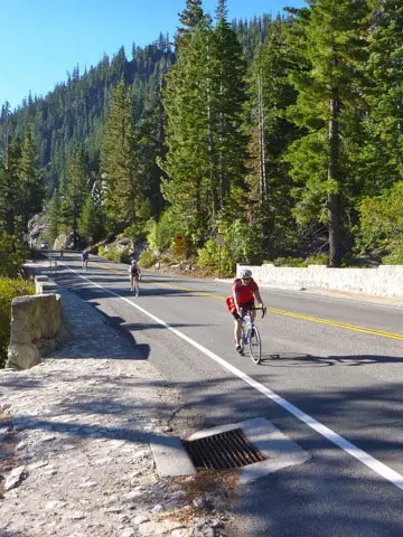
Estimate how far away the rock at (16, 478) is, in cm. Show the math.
Edge pixels: (25, 466), (4, 490)
Physical span ≈ 28.9 cm
Apparent span = sqrt((25 - 4)^2 + (490 - 466)^2) = 32 px
Focal length ≈ 500 px
Depth = focal length * physical span / apparent span = 500 * 28.9 / 32 = 451.6 cm
